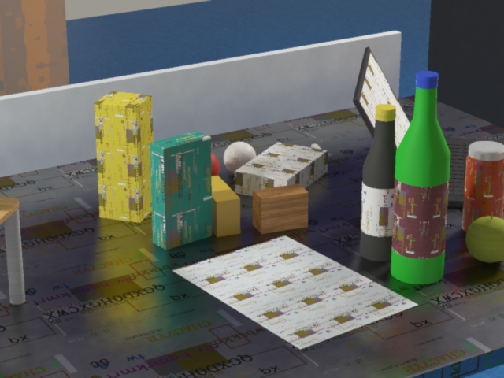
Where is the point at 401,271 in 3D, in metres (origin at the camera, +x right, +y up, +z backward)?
(0.214, -0.118, -1.841)

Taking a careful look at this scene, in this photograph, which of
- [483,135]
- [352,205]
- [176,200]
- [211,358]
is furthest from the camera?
[483,135]

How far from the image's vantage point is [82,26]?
656.6 centimetres

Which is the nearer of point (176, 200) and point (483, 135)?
point (176, 200)

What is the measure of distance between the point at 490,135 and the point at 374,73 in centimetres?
29.7

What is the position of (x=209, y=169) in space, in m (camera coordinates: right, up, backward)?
(-0.065, 0.029, -1.952)

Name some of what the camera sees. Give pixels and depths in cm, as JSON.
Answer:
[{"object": "ball", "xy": [238, 155], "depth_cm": 221.0}]

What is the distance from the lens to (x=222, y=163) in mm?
2294

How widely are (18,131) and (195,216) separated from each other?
51.0 cm

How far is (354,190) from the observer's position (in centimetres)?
217.4

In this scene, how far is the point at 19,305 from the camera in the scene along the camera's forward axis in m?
1.78

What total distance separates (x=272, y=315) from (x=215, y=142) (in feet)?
2.32

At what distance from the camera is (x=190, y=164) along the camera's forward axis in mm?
1927

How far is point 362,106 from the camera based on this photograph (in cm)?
206.9

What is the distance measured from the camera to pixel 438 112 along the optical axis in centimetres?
256.3

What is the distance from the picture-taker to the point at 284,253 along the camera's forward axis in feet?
6.34

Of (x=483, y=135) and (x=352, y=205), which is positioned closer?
(x=352, y=205)

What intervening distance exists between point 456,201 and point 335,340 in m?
0.51
